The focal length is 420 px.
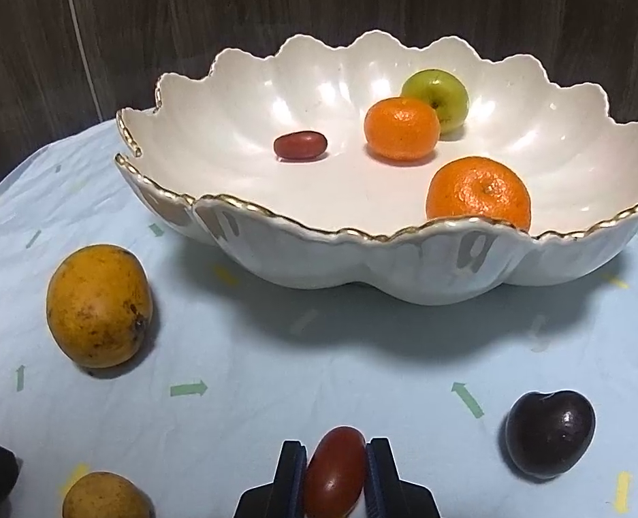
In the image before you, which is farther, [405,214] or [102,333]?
[405,214]

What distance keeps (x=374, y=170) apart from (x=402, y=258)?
5.68 inches

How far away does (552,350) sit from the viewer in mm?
144

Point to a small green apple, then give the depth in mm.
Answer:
[438, 90], 255 mm

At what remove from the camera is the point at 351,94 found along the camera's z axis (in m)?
0.310

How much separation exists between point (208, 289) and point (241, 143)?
4.85 inches

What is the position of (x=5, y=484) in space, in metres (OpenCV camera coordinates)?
(-0.121, 0.076, 0.107)

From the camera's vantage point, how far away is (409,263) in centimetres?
11.2

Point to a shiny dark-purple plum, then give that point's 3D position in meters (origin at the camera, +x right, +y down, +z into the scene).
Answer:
[551,433], at (0.067, 0.047, 0.098)

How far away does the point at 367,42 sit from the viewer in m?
0.309

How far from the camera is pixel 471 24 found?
453 millimetres

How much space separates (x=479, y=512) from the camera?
0.329ft

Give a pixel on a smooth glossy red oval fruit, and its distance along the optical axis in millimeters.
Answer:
(335, 476), 99 millimeters

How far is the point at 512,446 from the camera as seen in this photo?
109 mm

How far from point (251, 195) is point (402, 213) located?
0.082 m

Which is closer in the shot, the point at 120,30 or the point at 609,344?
the point at 609,344

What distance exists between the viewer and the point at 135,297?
15.2 centimetres

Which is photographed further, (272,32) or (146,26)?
(272,32)

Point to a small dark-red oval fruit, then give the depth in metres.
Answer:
[301,144], 0.250 metres

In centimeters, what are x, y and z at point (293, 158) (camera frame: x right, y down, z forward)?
(-1.6, -6.3, 25.5)

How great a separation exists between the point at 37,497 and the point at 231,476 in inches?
3.08
